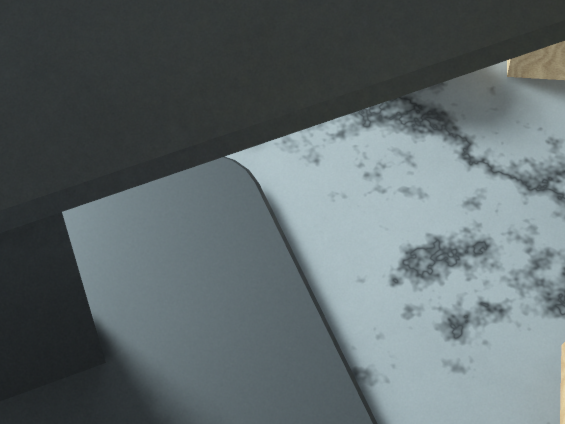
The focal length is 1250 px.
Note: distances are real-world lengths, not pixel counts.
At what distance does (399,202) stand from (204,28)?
205 millimetres

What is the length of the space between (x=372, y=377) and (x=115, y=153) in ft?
0.534

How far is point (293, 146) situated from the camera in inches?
20.70

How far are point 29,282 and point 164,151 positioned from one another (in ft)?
0.248

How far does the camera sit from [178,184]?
0.504 metres

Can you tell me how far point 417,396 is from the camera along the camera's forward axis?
462 millimetres

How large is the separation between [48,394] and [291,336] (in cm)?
9.1

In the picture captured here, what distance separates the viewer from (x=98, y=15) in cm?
30.2

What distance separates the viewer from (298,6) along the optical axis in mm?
329

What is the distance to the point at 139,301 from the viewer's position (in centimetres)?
47.4

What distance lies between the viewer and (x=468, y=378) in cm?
46.5

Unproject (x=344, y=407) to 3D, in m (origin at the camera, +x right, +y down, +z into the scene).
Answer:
(0.022, 0.070, 0.449)

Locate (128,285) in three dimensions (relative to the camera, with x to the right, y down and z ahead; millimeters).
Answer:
(-59, 28, 478)

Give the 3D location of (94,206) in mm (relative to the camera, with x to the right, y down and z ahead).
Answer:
(-75, -2, 498)

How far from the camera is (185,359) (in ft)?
1.509

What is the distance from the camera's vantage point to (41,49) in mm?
304
